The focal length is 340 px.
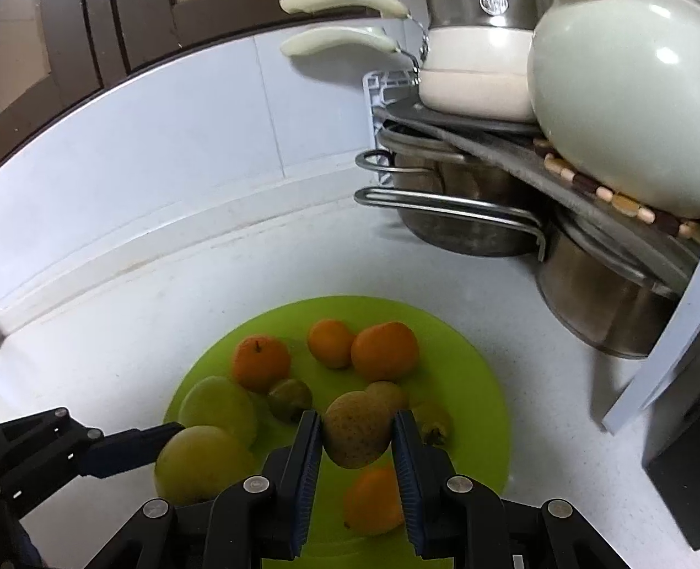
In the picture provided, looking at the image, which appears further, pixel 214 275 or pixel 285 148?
pixel 285 148

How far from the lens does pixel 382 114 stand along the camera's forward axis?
1.133 feet

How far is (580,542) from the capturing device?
0.044 m

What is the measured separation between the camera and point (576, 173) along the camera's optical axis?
6.04 inches

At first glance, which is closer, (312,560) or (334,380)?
(312,560)

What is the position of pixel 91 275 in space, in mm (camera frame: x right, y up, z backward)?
(-379, 27, -395)

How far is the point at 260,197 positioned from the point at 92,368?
0.954 feet

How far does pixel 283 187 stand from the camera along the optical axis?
42.8cm

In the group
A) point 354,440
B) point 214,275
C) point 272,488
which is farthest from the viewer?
point 214,275

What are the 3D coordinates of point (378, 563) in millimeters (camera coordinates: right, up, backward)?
(13, -131, -122)

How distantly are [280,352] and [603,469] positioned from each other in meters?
0.223

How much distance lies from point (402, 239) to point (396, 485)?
267 millimetres

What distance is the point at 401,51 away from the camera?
28.7 cm

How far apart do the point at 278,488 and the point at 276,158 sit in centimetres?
41.3

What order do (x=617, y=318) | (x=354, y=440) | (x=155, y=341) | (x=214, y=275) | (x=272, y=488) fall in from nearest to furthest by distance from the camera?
(x=272, y=488)
(x=354, y=440)
(x=617, y=318)
(x=155, y=341)
(x=214, y=275)

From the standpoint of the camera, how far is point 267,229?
42.4cm

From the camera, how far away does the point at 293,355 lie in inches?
9.51

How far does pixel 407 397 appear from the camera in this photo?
18.5cm

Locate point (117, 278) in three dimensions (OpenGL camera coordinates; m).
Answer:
(-0.333, 0.020, -0.407)

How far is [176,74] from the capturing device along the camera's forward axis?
31.1 centimetres

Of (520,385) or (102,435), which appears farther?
(520,385)

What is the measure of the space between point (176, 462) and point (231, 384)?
7.0 centimetres

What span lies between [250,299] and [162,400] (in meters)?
0.127
